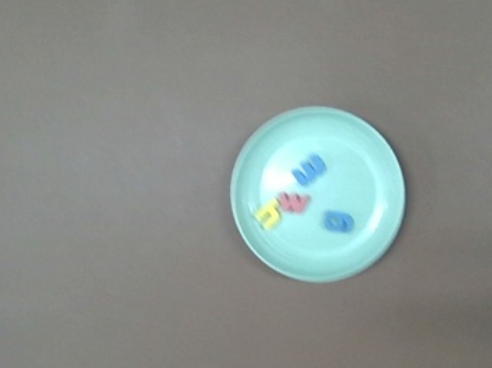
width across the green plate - 20 cm
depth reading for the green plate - 64 cm
